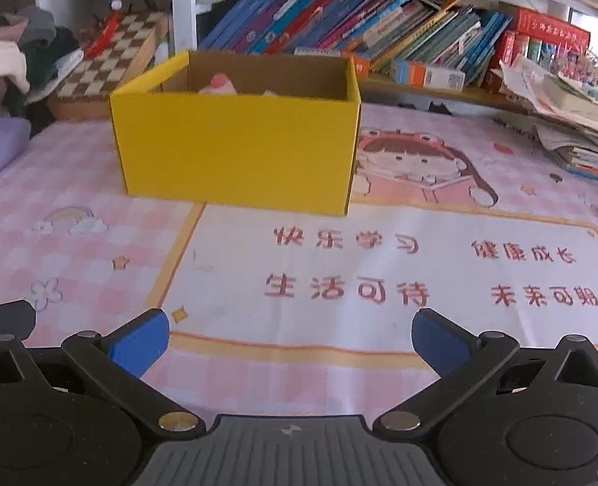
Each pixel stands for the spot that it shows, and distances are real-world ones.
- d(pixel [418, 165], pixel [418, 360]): 0.304 metres
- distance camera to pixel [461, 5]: 0.605 metres
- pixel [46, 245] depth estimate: 0.314 metres
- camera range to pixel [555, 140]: 0.501 metres
